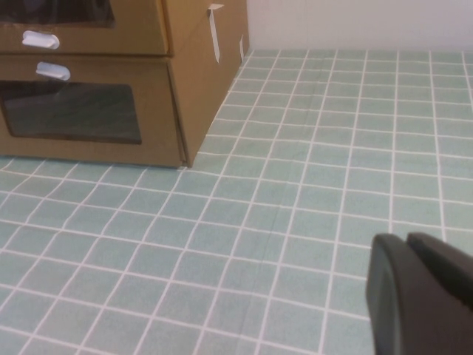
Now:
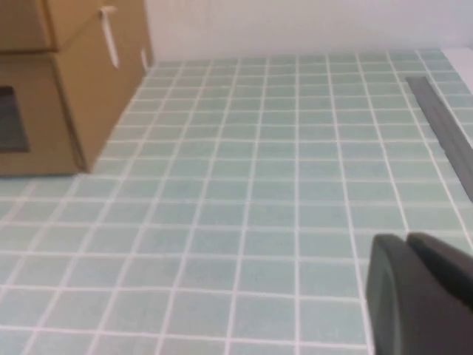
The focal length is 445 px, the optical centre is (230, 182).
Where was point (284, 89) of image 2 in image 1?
[382, 89]
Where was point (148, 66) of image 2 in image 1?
[245, 54]
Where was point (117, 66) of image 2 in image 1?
[218, 60]
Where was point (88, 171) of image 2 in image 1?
[189, 164]
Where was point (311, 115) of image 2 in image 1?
[410, 122]
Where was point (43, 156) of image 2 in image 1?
[152, 150]
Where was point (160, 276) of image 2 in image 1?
[257, 282]
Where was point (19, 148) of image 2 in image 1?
[132, 141]
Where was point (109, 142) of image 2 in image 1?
[207, 135]
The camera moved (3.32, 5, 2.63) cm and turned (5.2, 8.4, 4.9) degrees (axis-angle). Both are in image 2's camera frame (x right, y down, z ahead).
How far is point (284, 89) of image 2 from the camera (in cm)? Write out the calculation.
In image 1: (382, 89)
Lens distortion: small
Without the rotation = (382, 89) rotated by (-5.2, -8.4, -4.9) degrees = (304, 124)
Parallax in y = 124 - 89 = 35 px
Pixels from centre = 124 - 182 = -58 px
Depth = (focal length * move down - pixels from centre * move ahead) / parallax = (445 * 5 - (-58) * 2.63) / 35 = (2225 - (-152.54)) / 35 = 2377.54 / 35 = 67.9 cm
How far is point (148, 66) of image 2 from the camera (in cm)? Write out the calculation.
In image 1: (245, 54)
Lens distortion: small
Without the rotation = (245, 54) rotated by (-5.2, -8.4, -4.9) degrees = (171, 98)
Parallax in y = 98 - 66 = 32 px
Pixels from centre = 98 - 182 = -84 px
Depth = (focal length * move down - pixels from centre * move ahead) / parallax = (445 * 5 - (-84) * 2.63) / 32 = (2225 - (-220.92)) / 32 = 2445.92 / 32 = 76.4 cm
